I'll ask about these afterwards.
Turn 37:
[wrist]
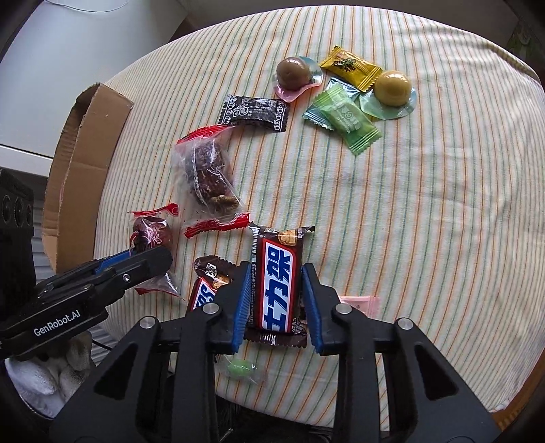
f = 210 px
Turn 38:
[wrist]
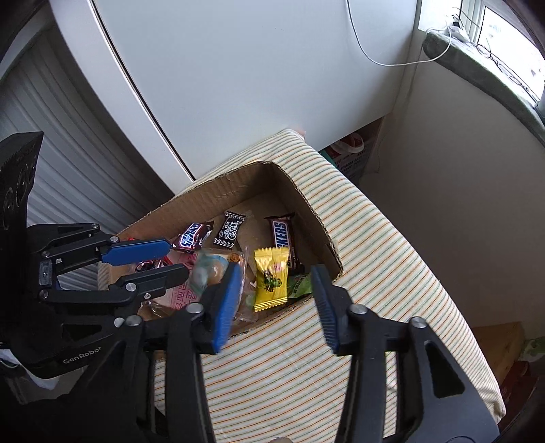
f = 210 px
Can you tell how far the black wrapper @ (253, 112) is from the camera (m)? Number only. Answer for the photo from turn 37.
0.140
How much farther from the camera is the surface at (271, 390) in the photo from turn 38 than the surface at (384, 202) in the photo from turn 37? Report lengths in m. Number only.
0.069
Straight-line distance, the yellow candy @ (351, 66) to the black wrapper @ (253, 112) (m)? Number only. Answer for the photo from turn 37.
0.083
